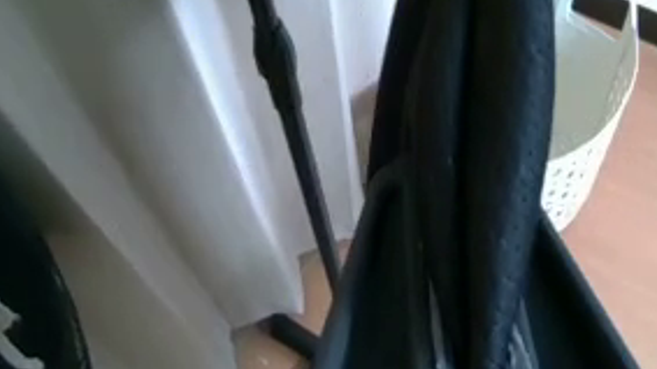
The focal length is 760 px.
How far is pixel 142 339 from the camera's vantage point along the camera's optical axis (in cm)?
105.2

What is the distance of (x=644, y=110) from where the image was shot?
155.3 centimetres

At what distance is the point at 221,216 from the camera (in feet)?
3.544

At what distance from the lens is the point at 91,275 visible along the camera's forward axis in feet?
2.913

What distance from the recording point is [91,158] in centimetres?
83.4

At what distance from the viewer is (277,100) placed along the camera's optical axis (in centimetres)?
68.1

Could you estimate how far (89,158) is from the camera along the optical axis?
825 mm

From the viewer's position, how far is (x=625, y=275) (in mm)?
1352

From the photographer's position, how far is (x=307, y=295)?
141.5 cm

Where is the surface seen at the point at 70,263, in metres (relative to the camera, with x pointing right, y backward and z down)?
(-0.280, -0.858, 0.087)
